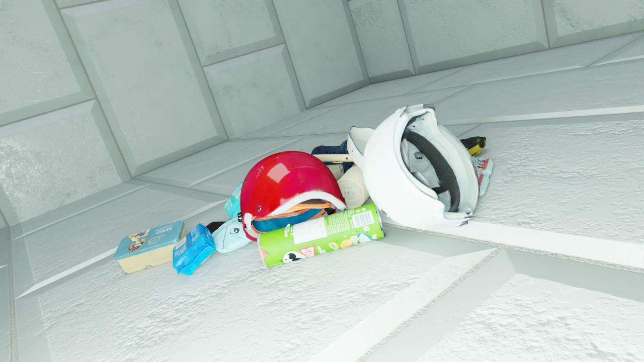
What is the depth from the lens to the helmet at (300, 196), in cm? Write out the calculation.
Opposite edges: (240, 215), (337, 180)
Real size across the view ≈ 20.7 cm
Size in pixels = √((337 - 240)² + (215 - 180)²) = 103 px
Focal length ≈ 460 px
Depth = focal length × real size / size in pixels = 460 × 20.7 / 103 = 92.4 cm
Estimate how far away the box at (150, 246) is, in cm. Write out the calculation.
Opposite edges: (114, 254), (187, 232)
Real size across the view ≈ 18.8 cm
Size in pixels = √((187 - 114)² + (254 - 232)²) = 76 px
Depth = focal length × real size / size in pixels = 460 × 18.8 / 76 = 113.8 cm
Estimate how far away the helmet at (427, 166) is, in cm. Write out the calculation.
Opposite edges: (420, 104), (420, 229)
Real size across the view ≈ 22.7 cm
Size in pixels = 229 - 104 = 125 px
Depth = focal length × real size / size in pixels = 460 × 22.7 / 125 = 83.5 cm
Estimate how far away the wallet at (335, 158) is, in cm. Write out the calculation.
Opposite edges: (317, 158), (351, 158)
Real size across the view ≈ 8.6 cm
Size in pixels = 351 - 317 = 34 px
Depth = focal length × real size / size in pixels = 460 × 8.6 / 34 = 116.4 cm
